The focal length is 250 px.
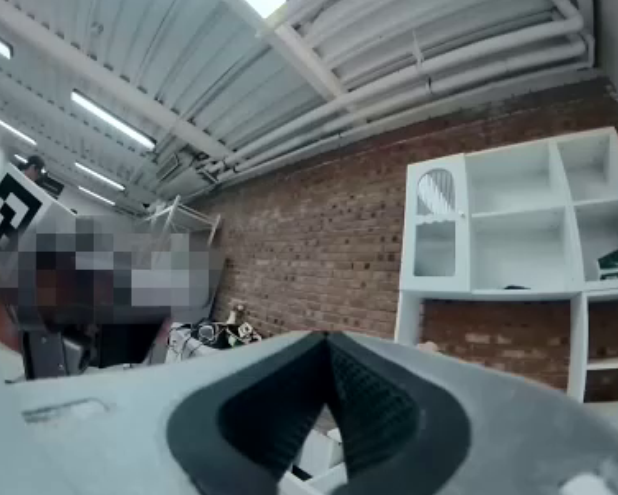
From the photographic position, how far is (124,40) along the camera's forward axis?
1751mm

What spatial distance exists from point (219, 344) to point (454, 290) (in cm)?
144.7

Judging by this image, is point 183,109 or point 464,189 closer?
point 464,189

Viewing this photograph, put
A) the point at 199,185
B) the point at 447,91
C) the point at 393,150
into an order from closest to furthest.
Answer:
the point at 447,91
the point at 393,150
the point at 199,185

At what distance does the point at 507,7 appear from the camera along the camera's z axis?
2.846 ft

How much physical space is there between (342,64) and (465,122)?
1.137 m

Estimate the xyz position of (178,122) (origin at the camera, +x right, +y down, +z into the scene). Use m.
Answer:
(-1.781, -1.598, 2.869)

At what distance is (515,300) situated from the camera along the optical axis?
0.948 metres

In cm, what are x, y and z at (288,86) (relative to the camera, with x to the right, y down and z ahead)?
(-22.4, -155.5, 210.8)

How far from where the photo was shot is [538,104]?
1.066 metres

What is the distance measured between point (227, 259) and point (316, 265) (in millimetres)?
1407

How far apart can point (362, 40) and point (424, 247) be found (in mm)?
1632

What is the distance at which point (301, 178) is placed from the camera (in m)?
2.492

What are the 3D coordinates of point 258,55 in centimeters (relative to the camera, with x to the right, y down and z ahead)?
(-48.4, -169.2, 180.8)

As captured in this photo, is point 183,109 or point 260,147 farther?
point 183,109

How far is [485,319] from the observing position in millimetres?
1071

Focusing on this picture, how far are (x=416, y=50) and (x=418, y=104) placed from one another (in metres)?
0.412

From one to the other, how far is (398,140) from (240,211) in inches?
83.58

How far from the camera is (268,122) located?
8.822 feet

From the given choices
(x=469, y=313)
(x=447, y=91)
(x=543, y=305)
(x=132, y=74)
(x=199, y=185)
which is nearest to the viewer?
(x=543, y=305)

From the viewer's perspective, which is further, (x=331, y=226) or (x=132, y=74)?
(x=132, y=74)

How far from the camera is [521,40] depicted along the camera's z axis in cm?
78.9

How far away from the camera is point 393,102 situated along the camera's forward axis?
1545 millimetres
